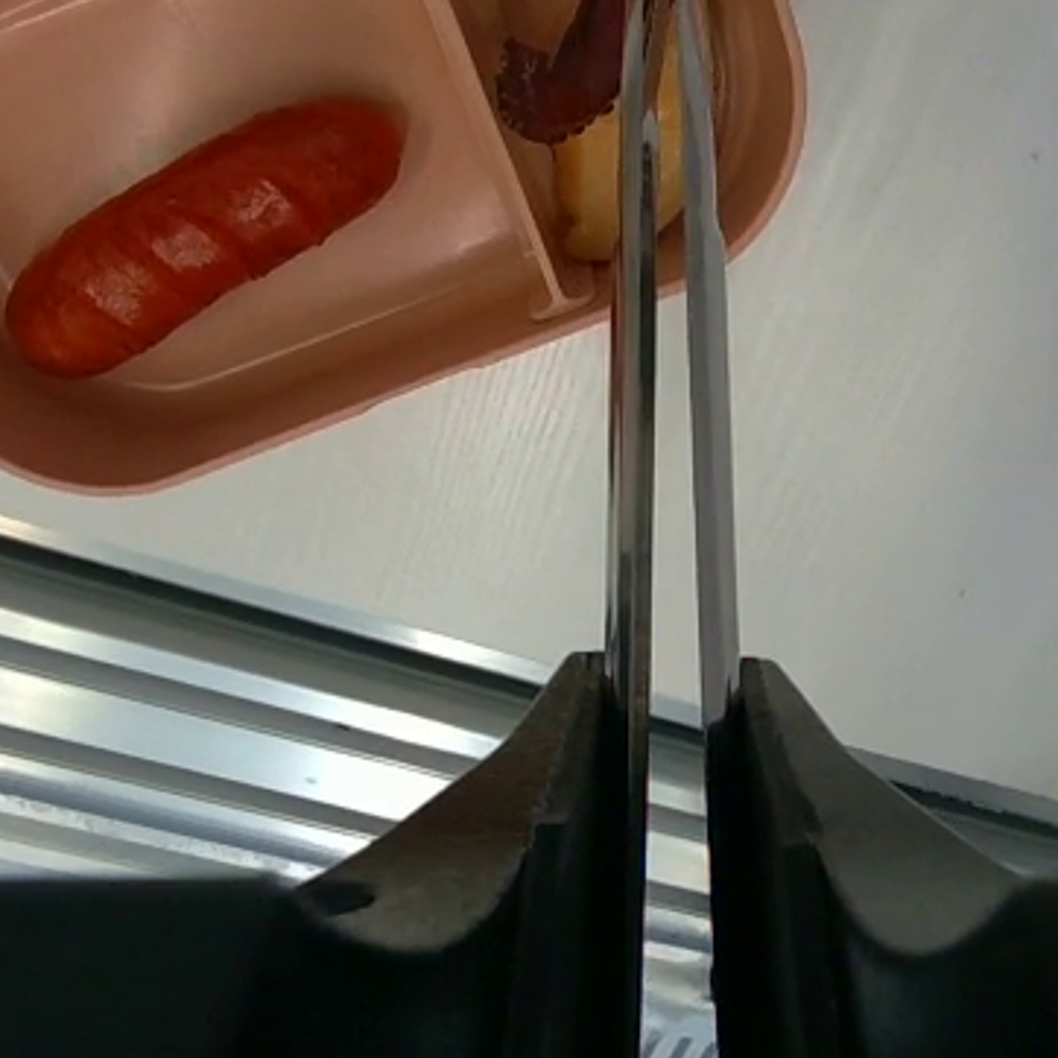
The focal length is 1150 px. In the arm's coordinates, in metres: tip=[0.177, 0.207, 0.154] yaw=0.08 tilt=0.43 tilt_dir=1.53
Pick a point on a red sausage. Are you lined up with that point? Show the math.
Red sausage: at (270, 188)
Going straight down, the gripper lands at: (645, 358)
Offset right in the image ≈ -0.073 m
Offset up in the image ≈ 0.048 m
Image right, in the arm's axes = (cos(yaw), sin(yaw)) = (cos(0.08), sin(0.08)) = (0.997, 0.080)
Image up, in the arm's axes = (-sin(yaw), cos(yaw)) = (-0.080, 0.997)
Move = offset right × image right + offset up × image up = -0.073 × (0.997, 0.080) + 0.048 × (-0.080, 0.997) = (-0.077, 0.042) m
New position = tip + move = (0.177, 0.207) + (-0.077, 0.042) = (0.100, 0.249) m
Length of the move = √((-0.077)² + 0.042²) = 0.088 m
Lined up (within 0.02 m)? 0.088 ≥ 0.02, so no
